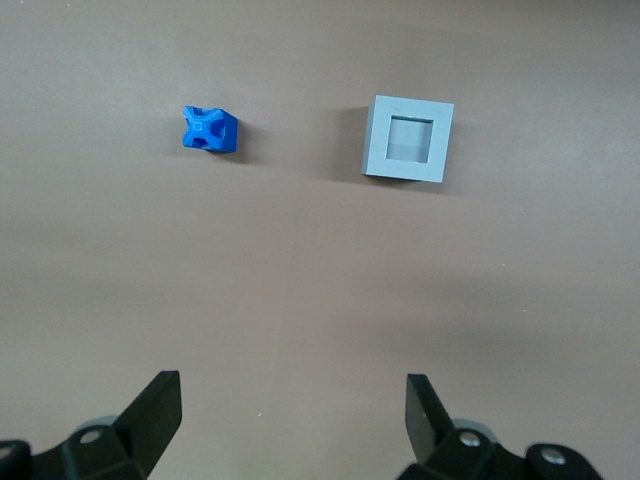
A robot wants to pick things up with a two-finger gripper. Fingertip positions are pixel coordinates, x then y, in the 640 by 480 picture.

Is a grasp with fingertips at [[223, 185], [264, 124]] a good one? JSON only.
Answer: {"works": false, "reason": "misses"}

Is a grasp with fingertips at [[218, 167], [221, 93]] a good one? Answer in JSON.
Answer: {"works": true}

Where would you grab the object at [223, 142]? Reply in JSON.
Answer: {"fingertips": [[188, 159], [229, 98]]}

